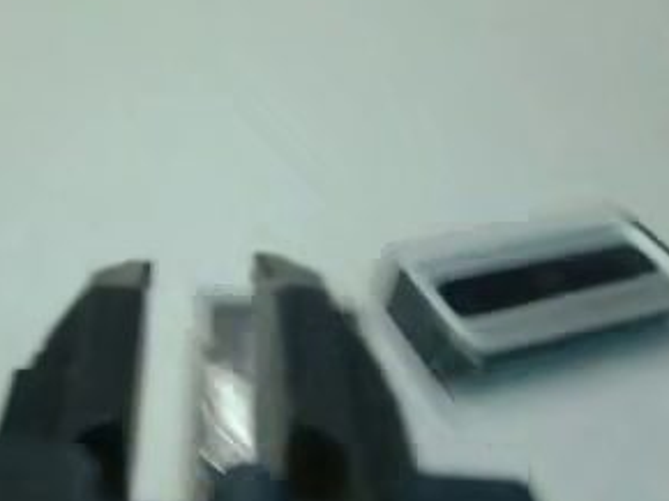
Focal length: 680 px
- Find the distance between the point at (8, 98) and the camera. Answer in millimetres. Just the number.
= 351
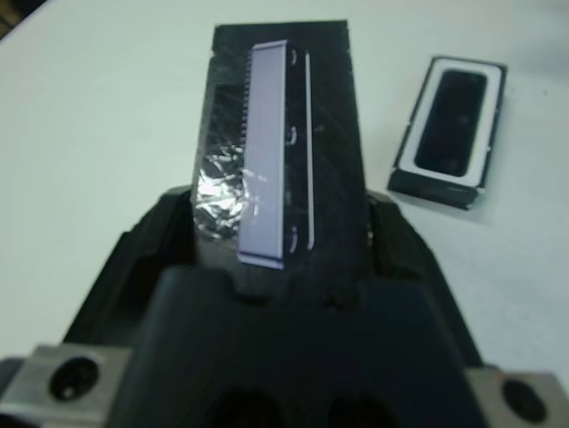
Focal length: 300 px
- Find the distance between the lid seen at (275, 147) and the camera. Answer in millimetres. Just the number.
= 98
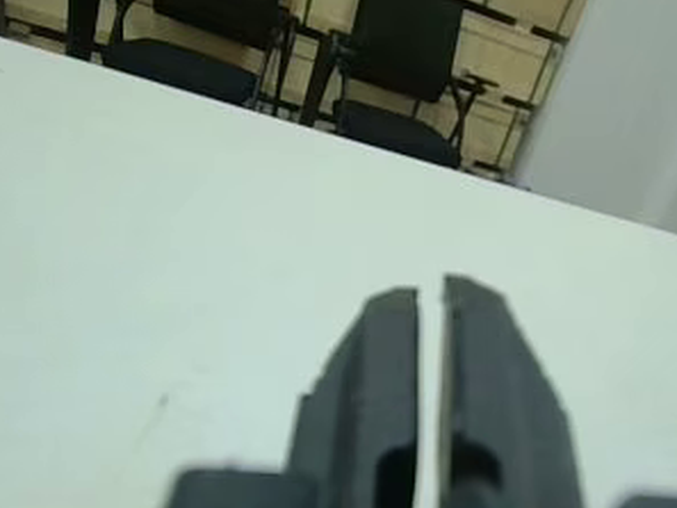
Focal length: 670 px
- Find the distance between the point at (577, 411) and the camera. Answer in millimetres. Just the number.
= 311
